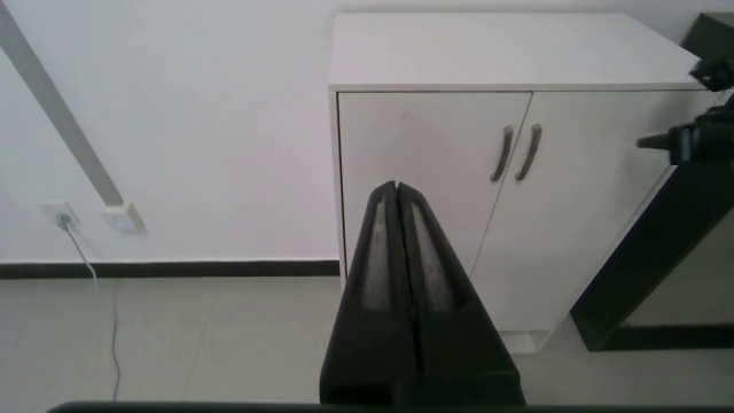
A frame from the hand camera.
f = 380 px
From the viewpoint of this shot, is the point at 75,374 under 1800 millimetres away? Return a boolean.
True
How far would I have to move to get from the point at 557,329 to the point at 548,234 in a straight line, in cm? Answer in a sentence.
The real-world distance between the point at 557,329 and the point at 548,234 is approximately 51.0 centimetres.
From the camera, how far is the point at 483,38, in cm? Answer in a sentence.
The point at 483,38 sits 49.7 centimetres from the camera.
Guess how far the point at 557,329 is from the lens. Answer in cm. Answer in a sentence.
The point at 557,329 is at a depth of 96.8 centimetres.
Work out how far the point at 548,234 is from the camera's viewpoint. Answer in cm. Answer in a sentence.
Along the camera's viewing axis, the point at 548,234 is 59.2 centimetres out.
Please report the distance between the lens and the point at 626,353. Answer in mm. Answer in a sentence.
The point at 626,353 appears at a camera distance of 932 millimetres.
